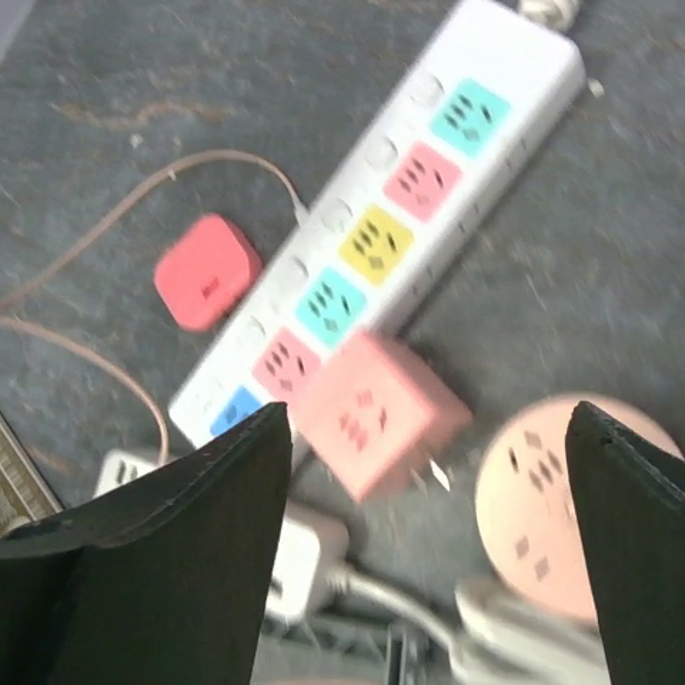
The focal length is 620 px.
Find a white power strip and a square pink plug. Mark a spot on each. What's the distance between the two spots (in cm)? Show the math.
White power strip: pixel (490, 86), depth ≈ 32.3 cm
Square pink plug: pixel (209, 270), depth ≈ 38.6 cm
Gap in the image plane ≈ 19.2 cm
Depth gap = 38.6 - 32.3 = 6.3 cm
Distance = √(gap in the image plane² + depth gap²) = √(19.2² + 6.3²) = 20.2 cm
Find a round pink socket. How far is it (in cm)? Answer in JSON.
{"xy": [524, 498], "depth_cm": 28.9}
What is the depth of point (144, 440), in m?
0.405
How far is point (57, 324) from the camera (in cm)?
44.7
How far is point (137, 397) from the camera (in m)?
0.412
